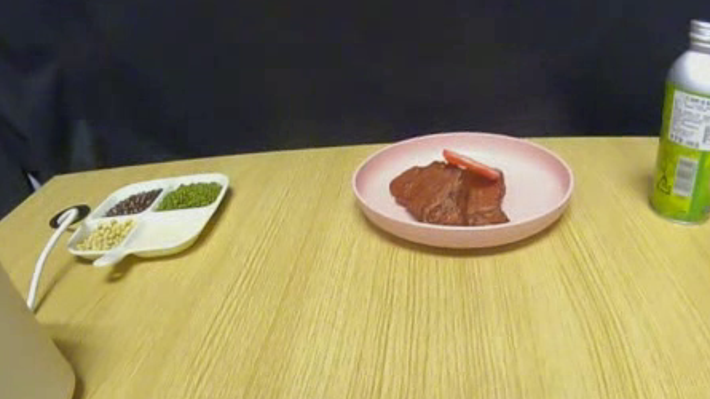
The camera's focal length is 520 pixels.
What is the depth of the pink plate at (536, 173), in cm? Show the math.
True span ~ 20.8 cm
Edge pixels: (355, 190), (571, 190)
Span in the image = 571 - 355 = 216 px
Depth = focal length * true span / span in the image = 520 * 20.8 / 216 = 50.1 cm
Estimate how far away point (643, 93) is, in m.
0.606
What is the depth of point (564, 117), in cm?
65.7
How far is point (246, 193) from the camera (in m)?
0.567
